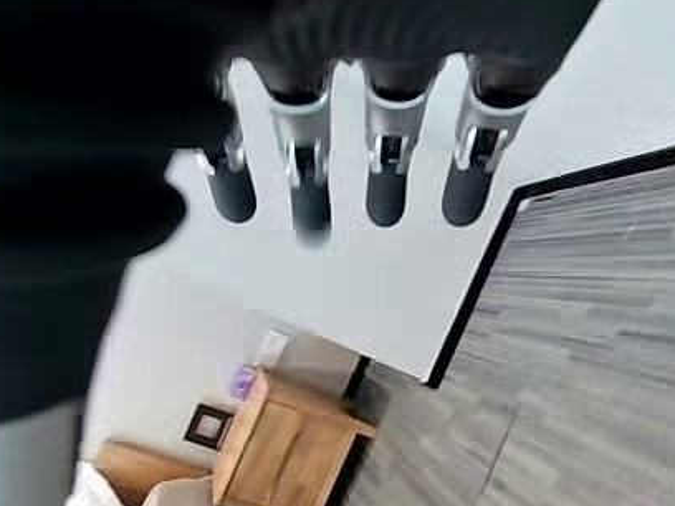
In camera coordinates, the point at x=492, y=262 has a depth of 1.38 m.
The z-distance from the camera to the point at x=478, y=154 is 0.15 m.
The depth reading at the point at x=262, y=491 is 1.43 m.
